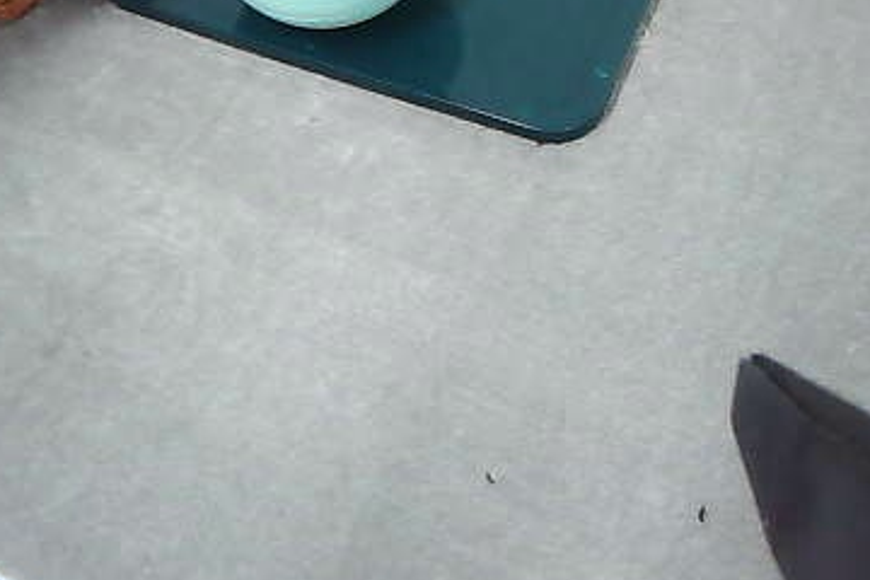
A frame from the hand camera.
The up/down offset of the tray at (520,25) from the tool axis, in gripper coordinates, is 66 millimeters down.
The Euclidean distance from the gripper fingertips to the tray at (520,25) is 407 millimeters.
